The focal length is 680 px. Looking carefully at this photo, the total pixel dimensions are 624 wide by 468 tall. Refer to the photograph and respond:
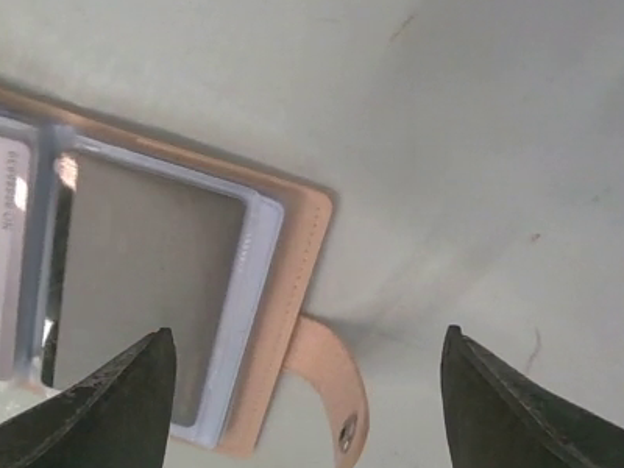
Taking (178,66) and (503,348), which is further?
(503,348)

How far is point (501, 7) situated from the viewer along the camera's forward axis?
16.9 cm

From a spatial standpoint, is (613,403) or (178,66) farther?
(613,403)

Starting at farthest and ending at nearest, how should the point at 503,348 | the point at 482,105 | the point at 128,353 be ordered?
the point at 503,348
the point at 482,105
the point at 128,353

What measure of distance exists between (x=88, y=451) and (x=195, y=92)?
0.119 metres

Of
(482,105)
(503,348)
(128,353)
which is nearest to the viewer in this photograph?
(128,353)

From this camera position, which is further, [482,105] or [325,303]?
[325,303]

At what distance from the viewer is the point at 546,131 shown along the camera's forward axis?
0.179 meters

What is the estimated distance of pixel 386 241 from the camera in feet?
0.647

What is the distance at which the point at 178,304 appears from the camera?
0.699ft

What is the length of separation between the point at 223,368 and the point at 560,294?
0.357ft

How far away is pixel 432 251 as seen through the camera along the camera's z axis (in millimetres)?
197

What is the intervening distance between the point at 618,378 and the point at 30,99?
195 millimetres

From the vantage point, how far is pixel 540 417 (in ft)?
0.307

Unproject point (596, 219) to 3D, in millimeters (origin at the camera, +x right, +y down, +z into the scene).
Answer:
(79, -4, 187)

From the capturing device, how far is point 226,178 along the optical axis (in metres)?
0.196

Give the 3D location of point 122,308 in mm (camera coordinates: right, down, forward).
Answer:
(-61, 24, 215)

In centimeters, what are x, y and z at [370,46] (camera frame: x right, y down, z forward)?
(1.5, -4.8, 17.7)

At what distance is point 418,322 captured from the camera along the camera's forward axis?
0.677 feet

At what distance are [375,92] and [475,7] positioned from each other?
32 millimetres

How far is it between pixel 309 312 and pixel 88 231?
7.2 cm

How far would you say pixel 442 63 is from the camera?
0.176 m

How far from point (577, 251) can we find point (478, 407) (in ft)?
0.310
